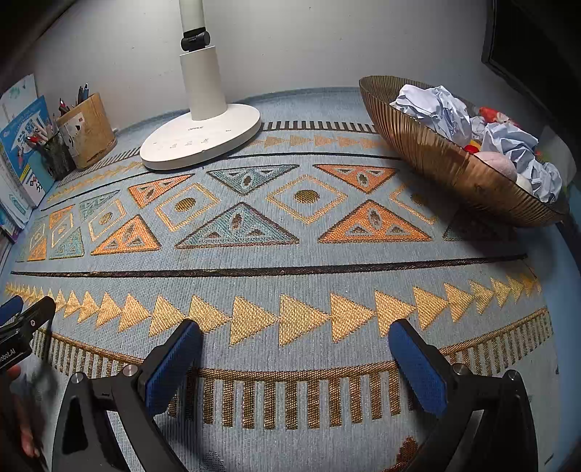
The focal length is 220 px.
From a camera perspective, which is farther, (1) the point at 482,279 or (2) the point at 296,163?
(2) the point at 296,163

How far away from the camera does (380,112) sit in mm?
138

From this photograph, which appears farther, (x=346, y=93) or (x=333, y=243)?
(x=346, y=93)

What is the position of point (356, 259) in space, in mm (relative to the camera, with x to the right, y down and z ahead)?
(39, 2, 137)

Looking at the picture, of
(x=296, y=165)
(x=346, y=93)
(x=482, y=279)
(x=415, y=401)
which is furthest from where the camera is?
(x=346, y=93)

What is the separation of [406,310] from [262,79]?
0.351 metres

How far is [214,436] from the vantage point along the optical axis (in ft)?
0.263

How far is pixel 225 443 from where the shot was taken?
3.09 inches

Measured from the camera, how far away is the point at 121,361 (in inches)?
3.84

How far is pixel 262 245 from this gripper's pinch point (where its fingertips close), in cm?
5.0

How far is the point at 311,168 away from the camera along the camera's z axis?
0.622 ft

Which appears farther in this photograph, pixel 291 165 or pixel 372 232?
pixel 291 165

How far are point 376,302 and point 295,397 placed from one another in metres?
0.069

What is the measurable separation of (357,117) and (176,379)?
1.120 feet

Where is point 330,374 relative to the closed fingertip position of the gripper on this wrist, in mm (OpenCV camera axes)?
(18, 22, -29)

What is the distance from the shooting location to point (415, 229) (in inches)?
5.93

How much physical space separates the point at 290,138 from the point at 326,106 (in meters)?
0.127

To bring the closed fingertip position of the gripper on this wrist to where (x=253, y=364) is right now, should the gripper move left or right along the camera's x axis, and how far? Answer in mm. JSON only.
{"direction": "left", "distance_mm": 21}

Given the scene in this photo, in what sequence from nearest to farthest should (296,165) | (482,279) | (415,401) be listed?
1. (415,401)
2. (482,279)
3. (296,165)

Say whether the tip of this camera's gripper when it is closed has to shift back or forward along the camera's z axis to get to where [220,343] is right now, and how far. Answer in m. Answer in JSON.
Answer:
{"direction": "back", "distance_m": 0.020}

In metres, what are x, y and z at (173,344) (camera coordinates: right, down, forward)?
(-0.051, 0.037, 0.081)

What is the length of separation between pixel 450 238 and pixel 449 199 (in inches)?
2.15

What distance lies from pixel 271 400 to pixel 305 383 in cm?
1.9

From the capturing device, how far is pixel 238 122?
0.219m

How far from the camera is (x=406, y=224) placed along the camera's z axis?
154mm

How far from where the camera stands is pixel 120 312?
115 mm

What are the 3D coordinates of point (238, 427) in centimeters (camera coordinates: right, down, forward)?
(-2.7, 8.4, 8.4)
